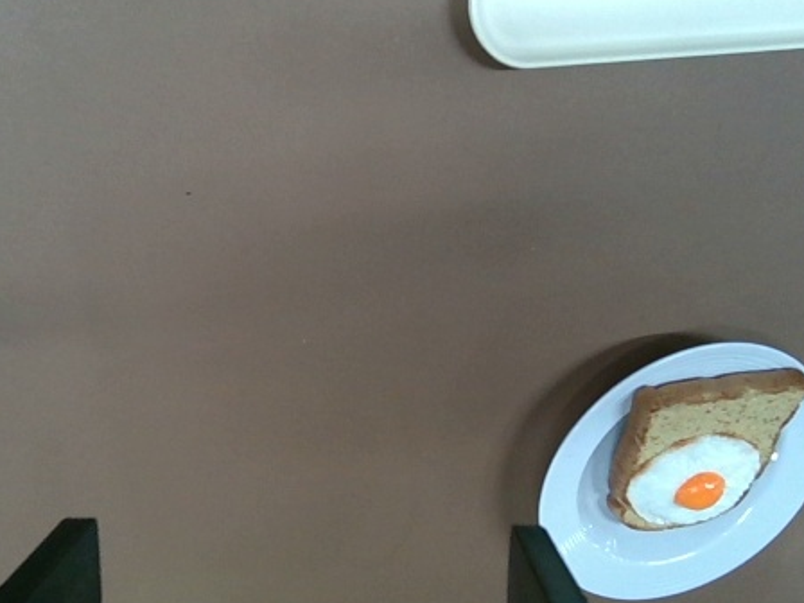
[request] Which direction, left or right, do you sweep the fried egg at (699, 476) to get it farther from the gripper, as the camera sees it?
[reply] Right.
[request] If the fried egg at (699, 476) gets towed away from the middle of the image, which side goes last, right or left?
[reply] Left.
